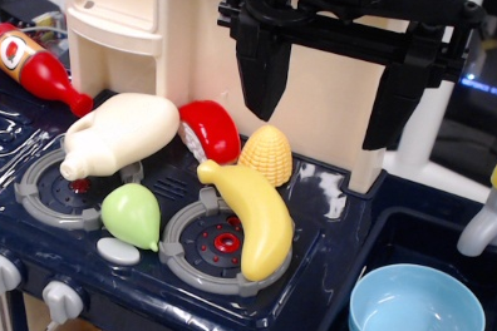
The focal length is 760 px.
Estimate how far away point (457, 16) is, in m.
0.281
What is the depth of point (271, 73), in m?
0.337
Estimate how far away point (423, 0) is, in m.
0.288
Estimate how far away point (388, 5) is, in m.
0.287
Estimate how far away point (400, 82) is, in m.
0.299
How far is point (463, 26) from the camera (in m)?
0.281
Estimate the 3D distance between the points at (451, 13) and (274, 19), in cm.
6.9
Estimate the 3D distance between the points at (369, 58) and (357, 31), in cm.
1.2
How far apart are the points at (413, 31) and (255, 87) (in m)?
0.068
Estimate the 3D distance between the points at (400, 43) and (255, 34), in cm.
5.8
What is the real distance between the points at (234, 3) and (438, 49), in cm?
8.4
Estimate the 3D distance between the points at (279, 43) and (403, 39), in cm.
5.5
